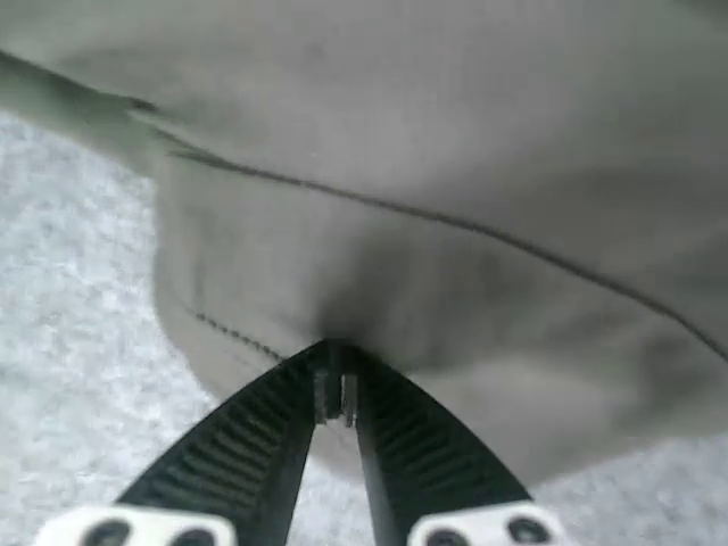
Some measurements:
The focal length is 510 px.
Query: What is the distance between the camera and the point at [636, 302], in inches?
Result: 4.8 in.
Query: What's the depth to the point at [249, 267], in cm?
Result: 12.2 cm.
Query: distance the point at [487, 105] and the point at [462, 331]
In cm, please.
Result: 5.6 cm.
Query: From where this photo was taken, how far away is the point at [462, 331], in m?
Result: 0.129 m.
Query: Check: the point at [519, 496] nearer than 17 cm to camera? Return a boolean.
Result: True
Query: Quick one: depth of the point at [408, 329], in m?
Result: 0.128 m.
